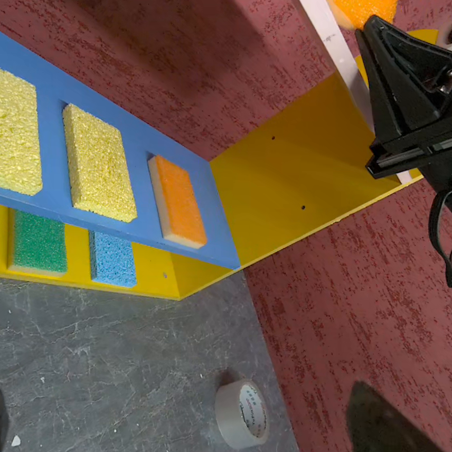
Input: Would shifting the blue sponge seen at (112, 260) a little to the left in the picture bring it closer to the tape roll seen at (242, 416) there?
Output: No.
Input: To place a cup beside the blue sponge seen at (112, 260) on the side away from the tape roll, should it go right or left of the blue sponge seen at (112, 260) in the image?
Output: Left.
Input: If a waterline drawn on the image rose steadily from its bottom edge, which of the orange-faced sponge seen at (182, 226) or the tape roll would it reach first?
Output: The tape roll.
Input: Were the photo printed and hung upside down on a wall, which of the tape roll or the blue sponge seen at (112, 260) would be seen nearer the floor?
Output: The blue sponge.
